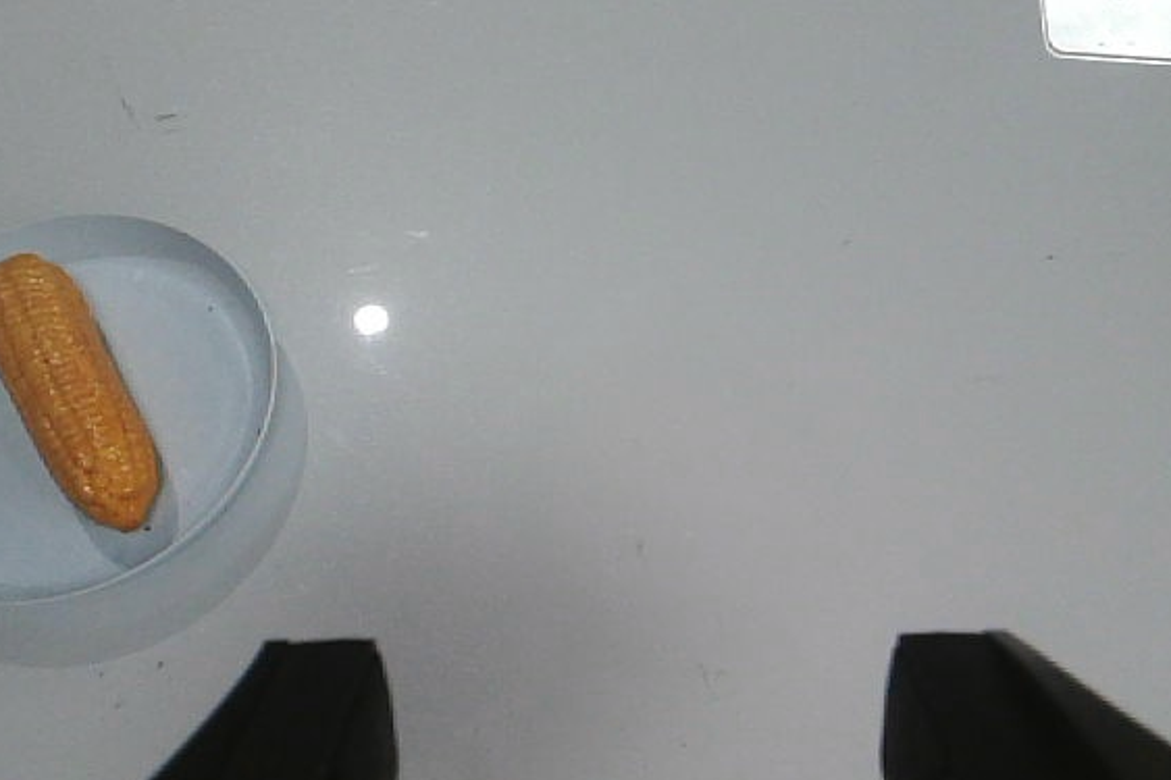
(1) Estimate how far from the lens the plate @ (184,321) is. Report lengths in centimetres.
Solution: 47.8
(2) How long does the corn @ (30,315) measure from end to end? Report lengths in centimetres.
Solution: 13.2
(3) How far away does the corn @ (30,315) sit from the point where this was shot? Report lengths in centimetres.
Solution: 43.1
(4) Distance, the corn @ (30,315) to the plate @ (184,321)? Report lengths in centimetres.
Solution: 6.4
